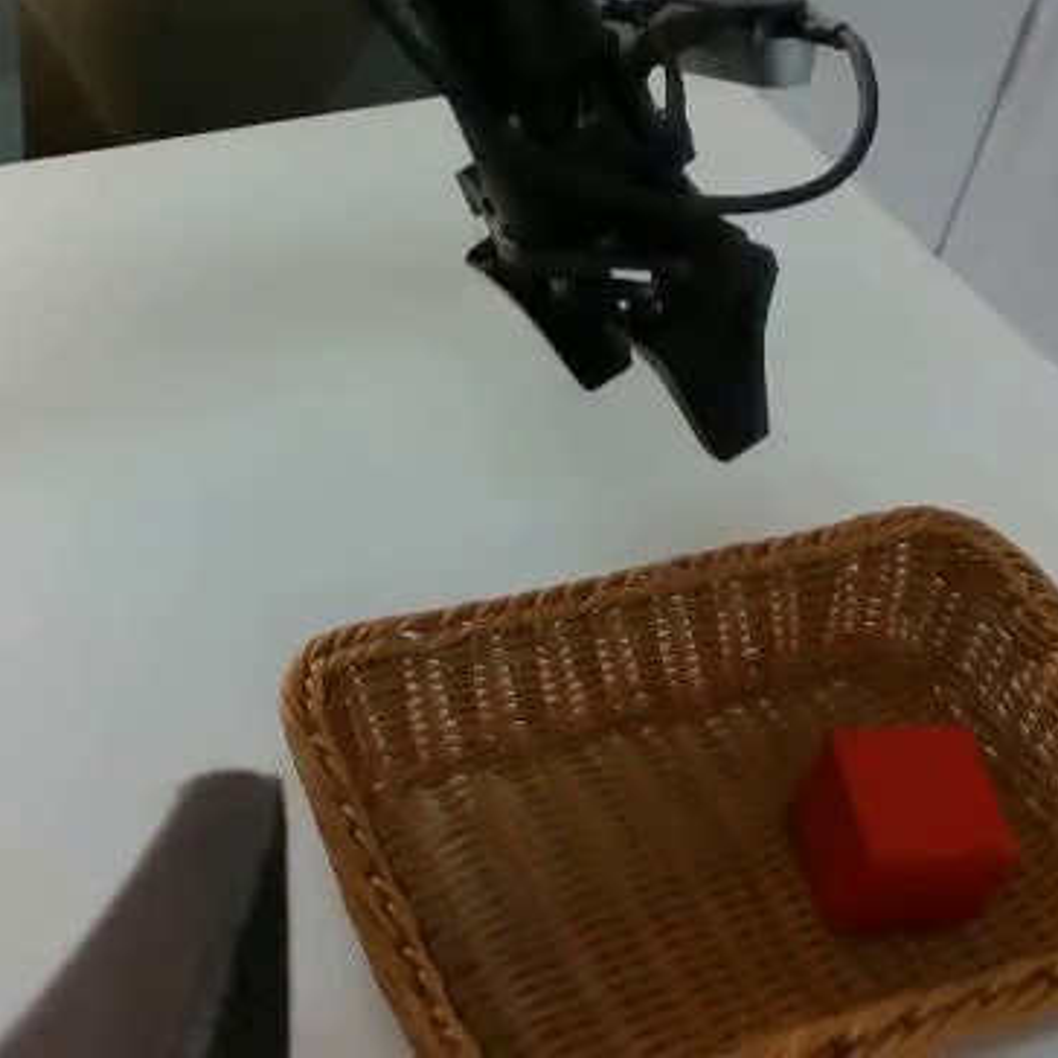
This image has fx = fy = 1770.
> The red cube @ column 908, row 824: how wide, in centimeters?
7.2 cm
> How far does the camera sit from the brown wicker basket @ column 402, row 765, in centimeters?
61.7 cm
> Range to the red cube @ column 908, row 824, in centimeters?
56.5 cm
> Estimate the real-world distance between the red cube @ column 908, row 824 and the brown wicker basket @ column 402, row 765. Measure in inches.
6.6 in
